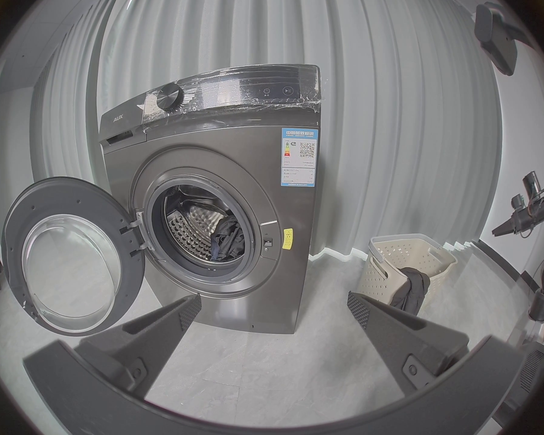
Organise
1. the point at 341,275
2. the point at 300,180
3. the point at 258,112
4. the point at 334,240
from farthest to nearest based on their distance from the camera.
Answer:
the point at 334,240 > the point at 341,275 > the point at 300,180 > the point at 258,112

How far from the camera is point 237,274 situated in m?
0.422

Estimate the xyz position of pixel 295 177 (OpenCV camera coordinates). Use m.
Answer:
(0.045, -0.077, 0.297)

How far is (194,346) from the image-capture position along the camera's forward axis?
0.482 m

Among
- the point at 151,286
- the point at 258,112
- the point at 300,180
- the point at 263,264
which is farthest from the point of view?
the point at 151,286

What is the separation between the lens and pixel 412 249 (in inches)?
24.62

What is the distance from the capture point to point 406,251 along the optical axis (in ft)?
2.071

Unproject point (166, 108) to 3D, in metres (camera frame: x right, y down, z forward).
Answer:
(-0.207, -0.215, 0.232)

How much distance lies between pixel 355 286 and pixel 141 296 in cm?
119.6

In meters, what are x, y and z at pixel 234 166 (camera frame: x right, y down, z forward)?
(-0.076, -0.102, 0.302)

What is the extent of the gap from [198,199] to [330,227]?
0.834 meters

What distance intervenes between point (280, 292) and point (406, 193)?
1.020m

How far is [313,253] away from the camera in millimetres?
1037

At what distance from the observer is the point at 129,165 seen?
0.308 meters

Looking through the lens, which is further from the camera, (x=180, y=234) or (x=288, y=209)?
(x=180, y=234)

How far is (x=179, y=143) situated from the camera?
281 mm

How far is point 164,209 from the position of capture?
44.6cm

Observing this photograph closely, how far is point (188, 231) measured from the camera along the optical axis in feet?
2.100

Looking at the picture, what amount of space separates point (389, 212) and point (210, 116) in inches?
45.56

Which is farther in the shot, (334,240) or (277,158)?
(334,240)

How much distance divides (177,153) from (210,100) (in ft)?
0.445

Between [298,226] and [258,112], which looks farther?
[298,226]

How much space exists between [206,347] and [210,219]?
1.810 ft
